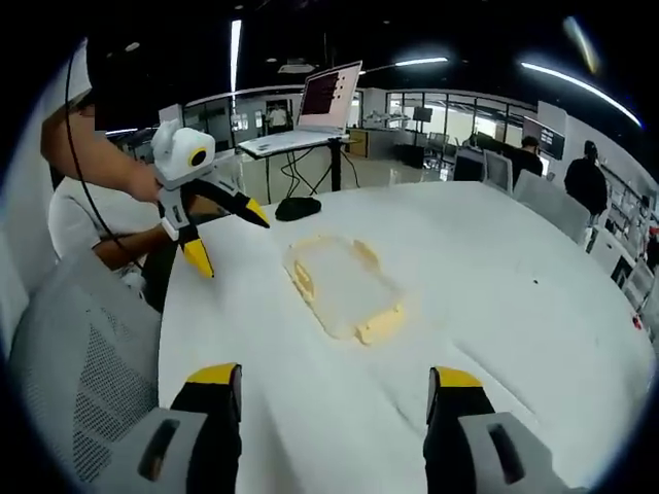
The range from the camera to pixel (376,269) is 30.1cm.
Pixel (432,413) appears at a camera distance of 6.8cm.
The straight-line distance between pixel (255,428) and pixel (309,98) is 87.6cm.
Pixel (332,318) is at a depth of 23.9cm.
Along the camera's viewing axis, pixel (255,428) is 13.9cm out.
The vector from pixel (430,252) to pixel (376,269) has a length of 11.8cm.
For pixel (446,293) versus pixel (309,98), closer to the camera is pixel (446,293).
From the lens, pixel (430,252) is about 34.3cm away.
